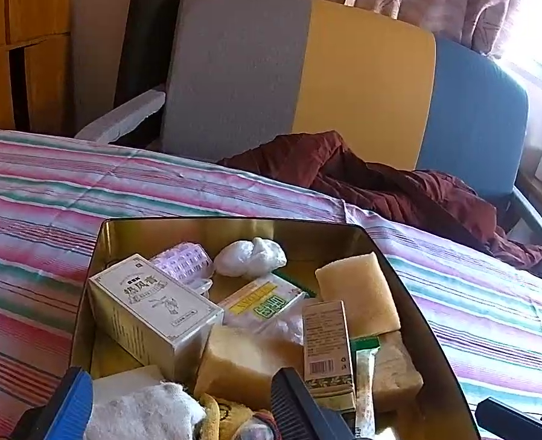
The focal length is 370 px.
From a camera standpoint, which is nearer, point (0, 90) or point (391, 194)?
point (391, 194)

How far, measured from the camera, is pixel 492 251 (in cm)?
65.0

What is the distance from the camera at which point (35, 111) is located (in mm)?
1042

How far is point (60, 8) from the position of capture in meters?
1.047

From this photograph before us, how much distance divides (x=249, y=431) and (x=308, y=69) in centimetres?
97.2

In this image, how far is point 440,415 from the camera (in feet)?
0.801

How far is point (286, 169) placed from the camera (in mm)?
660

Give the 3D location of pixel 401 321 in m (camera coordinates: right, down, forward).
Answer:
(0.123, 0.087, 0.320)

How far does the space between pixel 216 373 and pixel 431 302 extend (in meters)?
0.304

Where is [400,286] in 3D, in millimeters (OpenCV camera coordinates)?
(123, 57, 329)

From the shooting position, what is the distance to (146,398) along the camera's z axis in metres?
0.167

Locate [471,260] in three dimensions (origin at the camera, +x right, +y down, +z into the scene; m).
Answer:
(0.328, 0.051, 0.536)

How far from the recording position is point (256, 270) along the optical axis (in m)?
0.350

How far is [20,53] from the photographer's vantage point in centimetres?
90.0

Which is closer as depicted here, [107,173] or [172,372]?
[172,372]

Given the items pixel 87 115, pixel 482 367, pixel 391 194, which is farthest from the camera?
pixel 87 115

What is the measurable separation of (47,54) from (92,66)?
0.707 feet

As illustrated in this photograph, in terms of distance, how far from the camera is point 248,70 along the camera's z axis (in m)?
0.991

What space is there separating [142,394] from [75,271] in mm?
211

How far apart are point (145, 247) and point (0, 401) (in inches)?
7.88

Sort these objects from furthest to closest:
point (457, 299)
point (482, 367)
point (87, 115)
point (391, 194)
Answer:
1. point (87, 115)
2. point (391, 194)
3. point (457, 299)
4. point (482, 367)

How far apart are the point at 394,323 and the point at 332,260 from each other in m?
0.136
